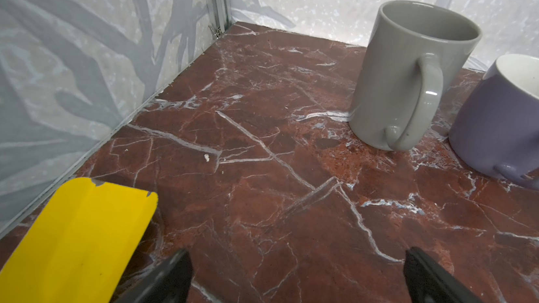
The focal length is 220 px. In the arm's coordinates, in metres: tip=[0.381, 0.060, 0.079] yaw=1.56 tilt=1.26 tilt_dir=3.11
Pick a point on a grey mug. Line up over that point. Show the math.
Grey mug: pixel (406, 76)
Where the gripper would land: (288, 301)
Offset right in the picture ≈ 0.087 m
Offset up in the picture ≈ 0.123 m
Picture right, in the arm's axes = (cos(yaw), sin(yaw)) = (cos(1.56), sin(1.56)) = (0.011, 1.000)
Picture up, in the arm's axes = (-sin(yaw), cos(yaw)) = (-1.000, 0.011)
Move = offset right · picture right + offset up · picture up = 0.087 · (0.011, 1.000) + 0.123 · (-1.000, 0.011) = (-0.122, 0.088) m
Target = tip + move = (0.381, 0.060) + (-0.122, 0.088) = (0.259, 0.148) m
Distance to move = √((-0.122)² + 0.088²) = 0.150 m
Already lined up (within 0.02 m)? 0.150 ≥ 0.02, so no
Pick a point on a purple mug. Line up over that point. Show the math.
Purple mug: pixel (529, 117)
Where the gripper would land: (288, 301)
Offset right in the picture ≈ 0.184 m
Offset up in the picture ≈ 0.100 m
Picture right, in the arm's axes = (cos(yaw), sin(yaw)) = (cos(1.56), sin(1.56)) = (0.011, 1.000)
Picture up, in the arm's axes = (-sin(yaw), cos(yaw)) = (-1.000, 0.011)
Move = offset right · picture right + offset up · picture up = 0.184 · (0.011, 1.000) + 0.100 · (-1.000, 0.011) = (-0.098, 0.185) m
Target = tip + move = (0.381, 0.060) + (-0.098, 0.185) = (0.283, 0.245) m
Distance to move = √((-0.098)² + 0.185²) = 0.209 m
Already lined up (within 0.02 m)? 0.209 ≥ 0.02, so no
